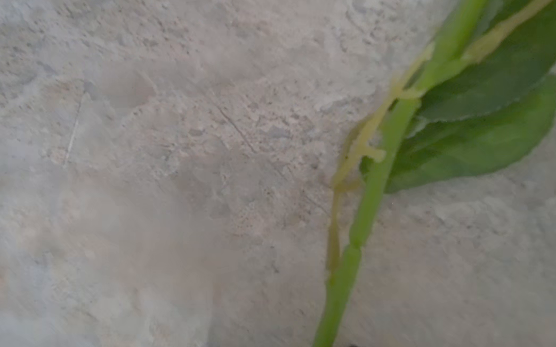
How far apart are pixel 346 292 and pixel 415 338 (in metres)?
0.022

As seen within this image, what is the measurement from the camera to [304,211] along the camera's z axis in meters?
0.106

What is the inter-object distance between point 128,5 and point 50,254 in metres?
0.082

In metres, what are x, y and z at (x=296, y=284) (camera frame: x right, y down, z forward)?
(0.005, 0.030, 0.107)

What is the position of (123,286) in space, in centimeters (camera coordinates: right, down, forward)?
(-4.9, 3.3, 11.7)

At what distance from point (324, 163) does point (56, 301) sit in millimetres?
98

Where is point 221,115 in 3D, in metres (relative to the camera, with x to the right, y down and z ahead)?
(-0.018, -0.017, 0.111)

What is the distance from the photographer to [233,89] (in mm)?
110

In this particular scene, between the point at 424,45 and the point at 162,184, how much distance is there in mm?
87

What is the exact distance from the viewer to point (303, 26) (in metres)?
0.106

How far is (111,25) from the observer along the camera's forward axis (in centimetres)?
11.8

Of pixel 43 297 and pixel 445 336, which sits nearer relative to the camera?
pixel 445 336

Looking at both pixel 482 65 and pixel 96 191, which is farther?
pixel 96 191

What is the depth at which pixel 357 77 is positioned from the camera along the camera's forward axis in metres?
0.103

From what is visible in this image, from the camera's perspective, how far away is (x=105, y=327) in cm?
11.8

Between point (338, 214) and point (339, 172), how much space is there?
0.45 inches

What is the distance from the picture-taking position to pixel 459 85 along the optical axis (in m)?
0.087

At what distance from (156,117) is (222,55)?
2.8 centimetres

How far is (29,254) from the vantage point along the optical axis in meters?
0.123

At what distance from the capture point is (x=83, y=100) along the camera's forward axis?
4.71 inches
